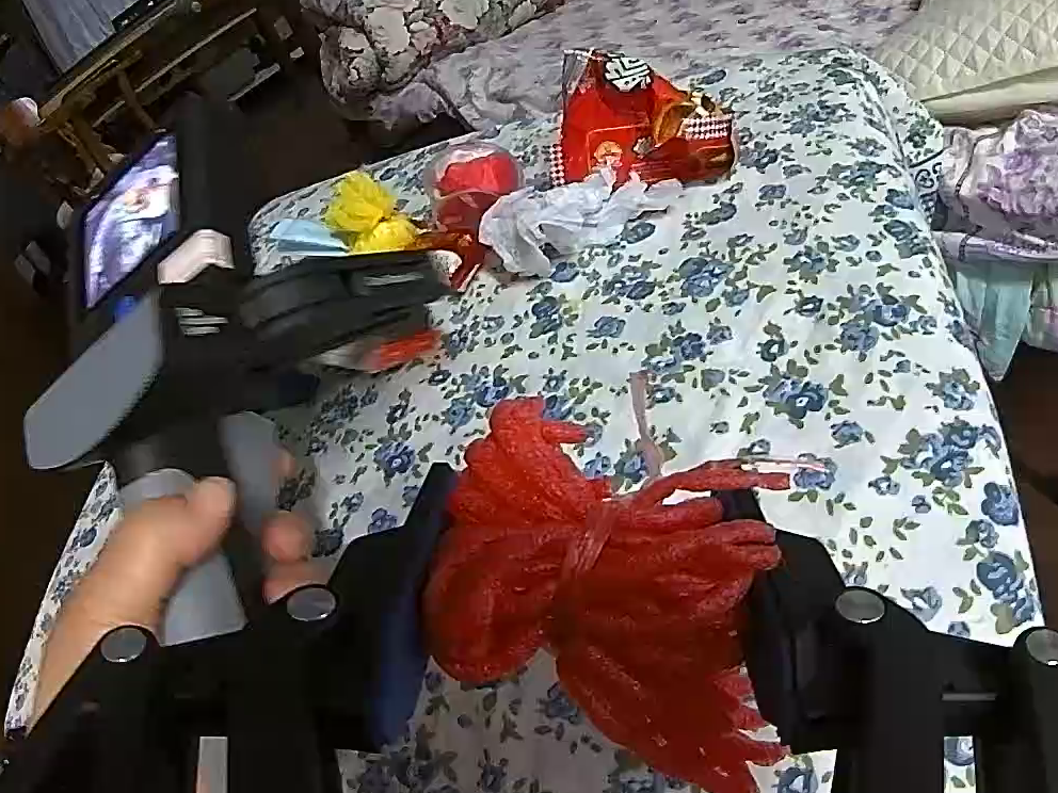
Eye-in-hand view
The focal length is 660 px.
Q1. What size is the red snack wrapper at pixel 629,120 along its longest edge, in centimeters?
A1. 8.8 cm.

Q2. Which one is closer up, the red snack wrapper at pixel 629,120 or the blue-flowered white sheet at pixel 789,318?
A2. Looks like the blue-flowered white sheet.

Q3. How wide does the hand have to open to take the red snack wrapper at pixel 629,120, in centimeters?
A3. Something like 6.2 cm.

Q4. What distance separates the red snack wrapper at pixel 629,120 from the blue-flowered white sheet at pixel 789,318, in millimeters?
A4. I get 155 mm.

